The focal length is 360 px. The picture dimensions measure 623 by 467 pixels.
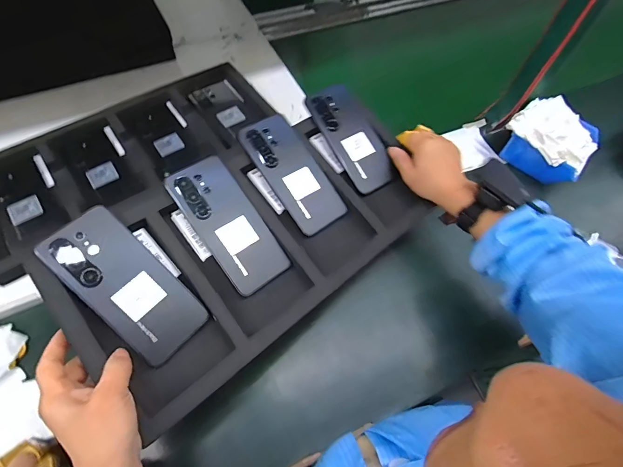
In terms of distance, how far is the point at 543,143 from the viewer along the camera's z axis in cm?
61.4

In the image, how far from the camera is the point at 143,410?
13.68 inches

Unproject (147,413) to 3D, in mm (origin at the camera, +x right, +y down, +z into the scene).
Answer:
(-158, 174, 347)

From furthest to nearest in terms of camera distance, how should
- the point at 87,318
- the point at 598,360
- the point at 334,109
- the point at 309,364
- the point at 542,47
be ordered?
the point at 542,47 > the point at 334,109 > the point at 309,364 > the point at 87,318 > the point at 598,360

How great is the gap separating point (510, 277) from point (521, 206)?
8.6 centimetres

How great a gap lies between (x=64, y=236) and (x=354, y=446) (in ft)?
1.137

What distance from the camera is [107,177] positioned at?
568 mm

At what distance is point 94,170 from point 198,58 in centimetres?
35.0

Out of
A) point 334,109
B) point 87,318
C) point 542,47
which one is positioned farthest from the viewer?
point 542,47

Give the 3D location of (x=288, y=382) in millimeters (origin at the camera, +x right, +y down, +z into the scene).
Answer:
(-30, 200, 481)

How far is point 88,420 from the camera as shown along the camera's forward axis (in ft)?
0.985

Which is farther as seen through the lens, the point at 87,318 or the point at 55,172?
the point at 55,172

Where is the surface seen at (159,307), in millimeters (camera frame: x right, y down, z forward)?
(-162, 79, 383)

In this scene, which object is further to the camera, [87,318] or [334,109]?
[334,109]

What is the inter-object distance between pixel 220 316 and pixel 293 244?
0.123 meters

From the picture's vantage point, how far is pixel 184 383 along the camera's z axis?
0.371m

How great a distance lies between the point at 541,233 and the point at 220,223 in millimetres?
373

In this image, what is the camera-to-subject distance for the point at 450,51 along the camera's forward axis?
1168 mm

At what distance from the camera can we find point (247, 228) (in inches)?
17.49

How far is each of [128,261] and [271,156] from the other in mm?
219

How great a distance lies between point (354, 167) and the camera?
0.525 m

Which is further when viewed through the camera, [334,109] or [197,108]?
[197,108]

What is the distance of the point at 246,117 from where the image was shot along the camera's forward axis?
0.650 metres
